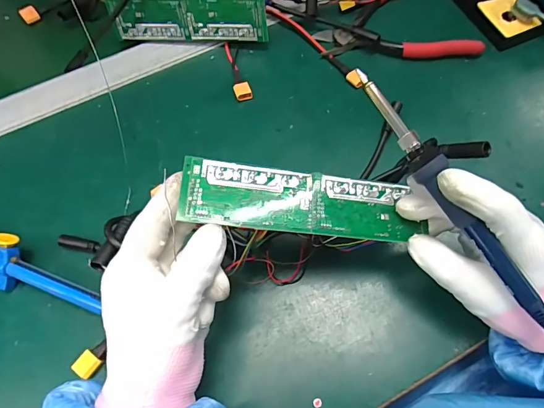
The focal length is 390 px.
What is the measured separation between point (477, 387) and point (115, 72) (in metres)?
0.496

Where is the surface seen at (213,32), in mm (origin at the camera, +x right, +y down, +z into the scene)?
(-64, -190, 445)

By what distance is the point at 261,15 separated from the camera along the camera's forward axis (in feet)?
1.383

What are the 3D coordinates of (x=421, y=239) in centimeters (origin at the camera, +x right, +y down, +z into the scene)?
(10.2, 2.4, 25.9)

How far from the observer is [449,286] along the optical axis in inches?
10.03

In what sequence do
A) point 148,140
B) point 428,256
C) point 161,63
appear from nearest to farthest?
point 428,256, point 148,140, point 161,63

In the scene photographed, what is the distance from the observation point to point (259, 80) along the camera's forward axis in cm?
42.9

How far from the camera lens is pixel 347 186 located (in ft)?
0.911

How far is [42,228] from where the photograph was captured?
381mm

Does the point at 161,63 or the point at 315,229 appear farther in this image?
the point at 161,63

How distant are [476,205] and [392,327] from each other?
0.456 ft

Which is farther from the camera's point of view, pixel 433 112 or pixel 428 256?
pixel 433 112

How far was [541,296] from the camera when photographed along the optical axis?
0.232 meters

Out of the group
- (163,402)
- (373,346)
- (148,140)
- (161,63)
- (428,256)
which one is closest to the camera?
(163,402)

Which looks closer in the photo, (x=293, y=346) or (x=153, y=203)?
(x=153, y=203)

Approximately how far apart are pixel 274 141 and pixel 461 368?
288mm

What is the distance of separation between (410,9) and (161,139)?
340 millimetres

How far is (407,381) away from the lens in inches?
11.60

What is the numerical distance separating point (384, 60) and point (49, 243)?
0.379 meters

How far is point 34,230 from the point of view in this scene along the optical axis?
1.246ft

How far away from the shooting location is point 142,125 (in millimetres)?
426

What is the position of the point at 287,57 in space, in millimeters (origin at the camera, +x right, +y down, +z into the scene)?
(18, -164, 441)

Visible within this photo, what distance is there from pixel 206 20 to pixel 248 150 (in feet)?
0.530
